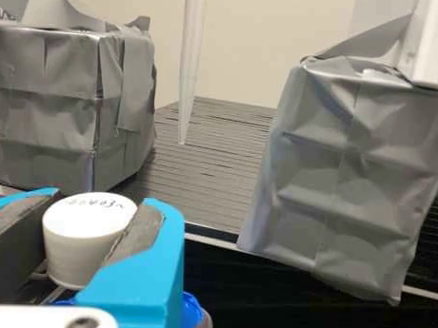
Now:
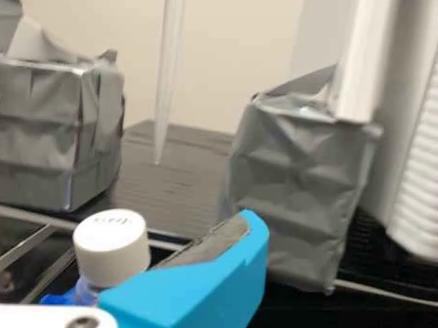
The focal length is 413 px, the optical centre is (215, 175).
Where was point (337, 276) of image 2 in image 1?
[404, 282]
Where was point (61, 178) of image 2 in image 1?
[81, 160]
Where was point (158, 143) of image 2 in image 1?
[182, 118]
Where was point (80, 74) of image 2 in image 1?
[97, 40]
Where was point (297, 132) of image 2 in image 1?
[357, 102]
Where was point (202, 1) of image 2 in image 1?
out of view
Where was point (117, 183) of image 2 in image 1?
[150, 167]
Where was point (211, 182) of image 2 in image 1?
[255, 164]
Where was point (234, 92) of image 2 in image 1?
[284, 65]
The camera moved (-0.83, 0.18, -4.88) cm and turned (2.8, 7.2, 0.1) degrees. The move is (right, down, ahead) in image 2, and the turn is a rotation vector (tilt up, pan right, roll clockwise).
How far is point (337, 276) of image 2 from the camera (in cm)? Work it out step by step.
Match in image 1: (404, 282)
Lens distortion: small
Corrected for the turn = (404, 282) rotated by (-2.8, -7.2, -0.1) degrees = (347, 298)
Parallax in y = 298 - 276 = 22 px
Pixels from centre = 298 - 175 = 123 px
Depth = (focal length * move down - pixels from centre * move ahead) / parallax = (413 * 0.18 - 123 * (-4.88)) / 22 = (74.34 - (-600.24)) / 22 = 674.58 / 22 = 30.7 cm
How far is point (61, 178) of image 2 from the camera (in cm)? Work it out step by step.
Match in image 1: (81, 160)
Lens distortion: small
Corrected for the turn = (81, 160) rotated by (-2.8, -7.2, -0.1) degrees = (21, 180)
Parallax in x = 21 - 61 = -40 px
Pixels from centre = 21 - 215 = -194 px
Depth = (focal length * move right - pixels from centre * move ahead) / parallax = (413 * (-0.83) - (-194) * (-4.88)) / (-40) = (-342.79 - 946.72) / (-40) = -1289.51 / (-40) = 32.2 cm
